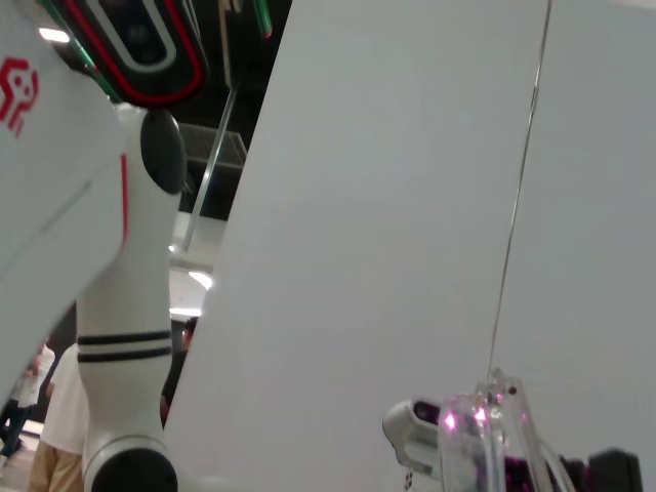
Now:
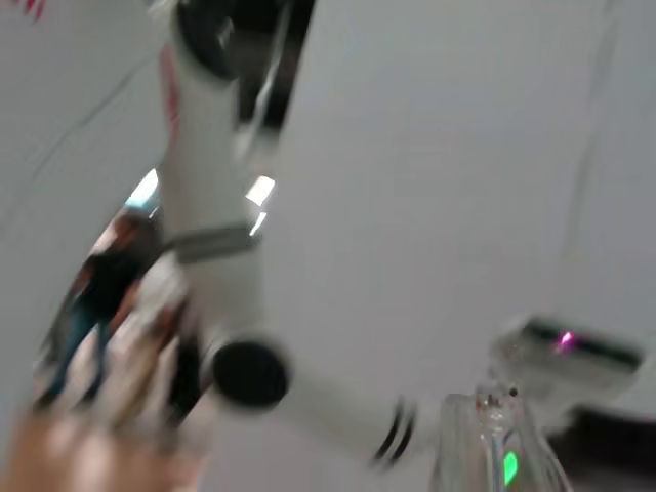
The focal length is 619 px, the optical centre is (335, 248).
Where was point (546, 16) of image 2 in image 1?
[462, 135]
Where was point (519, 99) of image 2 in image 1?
[441, 208]
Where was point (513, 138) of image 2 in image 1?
[437, 243]
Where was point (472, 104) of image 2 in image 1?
[398, 211]
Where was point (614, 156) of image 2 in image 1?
[528, 260]
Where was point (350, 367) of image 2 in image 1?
[284, 471]
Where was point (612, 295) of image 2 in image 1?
[534, 391]
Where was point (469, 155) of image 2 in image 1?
[398, 257]
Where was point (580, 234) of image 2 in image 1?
[502, 332]
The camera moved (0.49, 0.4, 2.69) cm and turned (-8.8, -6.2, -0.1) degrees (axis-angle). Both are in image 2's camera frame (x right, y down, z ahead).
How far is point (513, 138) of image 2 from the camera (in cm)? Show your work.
Match in image 1: (437, 243)
Lens distortion: small
With the camera's turn undone = (437, 243) rotated by (8.8, 6.2, 0.1) degrees = (509, 146)
Shift in y = 146 - 138 = 8 px, too small to triangulate
Depth by eye: about 80.3 cm
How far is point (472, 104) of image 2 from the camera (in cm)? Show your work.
Match in image 1: (398, 211)
Lens distortion: small
With the camera's turn undone = (398, 211) rotated by (8.8, 6.2, 0.1) degrees = (469, 113)
Shift in y = 113 - 104 = 9 px, too small to triangulate
Depth by eye: about 81.8 cm
